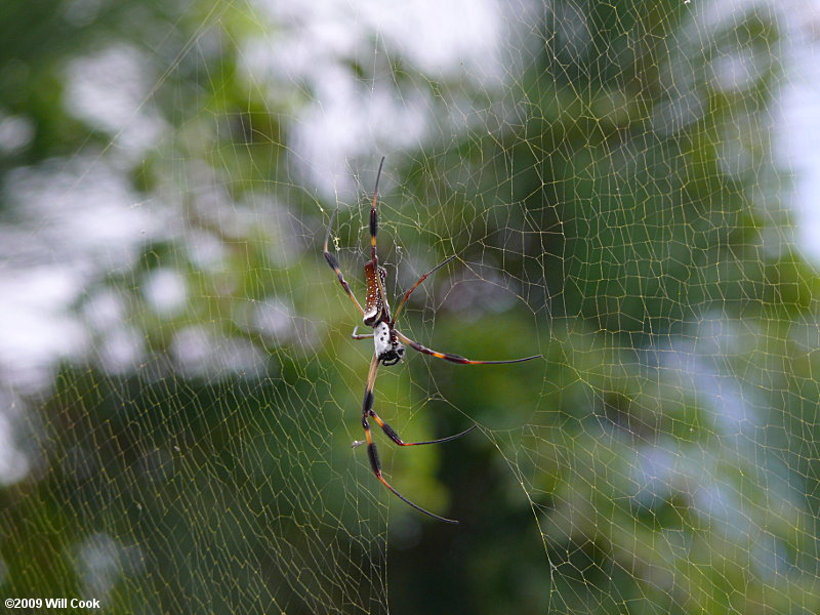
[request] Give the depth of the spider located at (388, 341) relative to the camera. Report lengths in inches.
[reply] Estimated at 12.0 in.
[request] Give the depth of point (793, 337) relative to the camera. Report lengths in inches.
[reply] Estimated at 12.9 in.
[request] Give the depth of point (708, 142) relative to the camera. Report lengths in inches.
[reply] Estimated at 12.7 in.
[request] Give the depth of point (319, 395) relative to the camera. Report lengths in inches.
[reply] Estimated at 13.9 in.
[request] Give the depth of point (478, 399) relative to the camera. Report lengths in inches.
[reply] Estimated at 14.6 in.
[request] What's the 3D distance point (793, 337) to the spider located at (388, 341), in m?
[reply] That's roughly 0.124 m.
